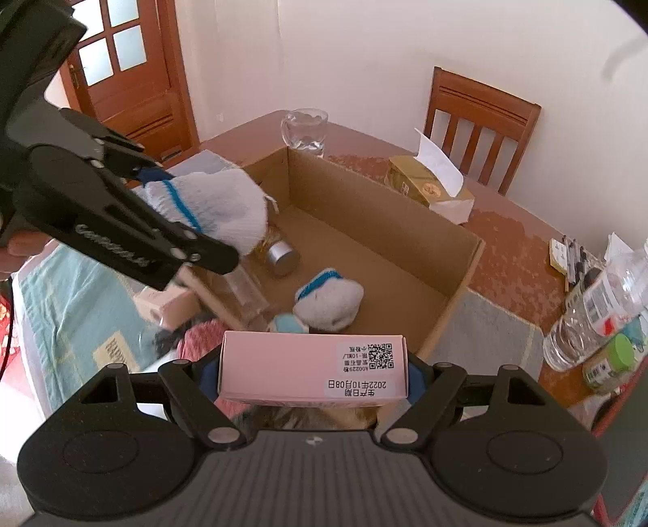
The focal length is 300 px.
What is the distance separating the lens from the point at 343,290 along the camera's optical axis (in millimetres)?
320

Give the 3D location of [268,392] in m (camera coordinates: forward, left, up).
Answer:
(0.103, 0.017, -0.041)

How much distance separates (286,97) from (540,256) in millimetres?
1399

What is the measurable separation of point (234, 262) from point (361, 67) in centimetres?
120.0

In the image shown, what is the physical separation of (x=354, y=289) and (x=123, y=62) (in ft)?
7.135

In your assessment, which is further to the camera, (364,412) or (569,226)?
(569,226)

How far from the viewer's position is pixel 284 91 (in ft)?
4.333

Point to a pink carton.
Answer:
(312, 369)

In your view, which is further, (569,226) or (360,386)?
(569,226)

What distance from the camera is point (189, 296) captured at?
0.920 ft

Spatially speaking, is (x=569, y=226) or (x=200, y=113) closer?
(x=569, y=226)

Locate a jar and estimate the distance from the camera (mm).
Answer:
(280,253), 349 mm

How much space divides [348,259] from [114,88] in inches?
82.82

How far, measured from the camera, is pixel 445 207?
0.408 m

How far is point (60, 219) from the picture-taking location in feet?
0.263

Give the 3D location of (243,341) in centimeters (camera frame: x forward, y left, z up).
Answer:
(11.1, 2.7, -2.4)

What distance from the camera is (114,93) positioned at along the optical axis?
140.2 centimetres

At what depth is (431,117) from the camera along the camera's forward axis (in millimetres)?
887

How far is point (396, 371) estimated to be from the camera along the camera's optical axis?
10.7 cm
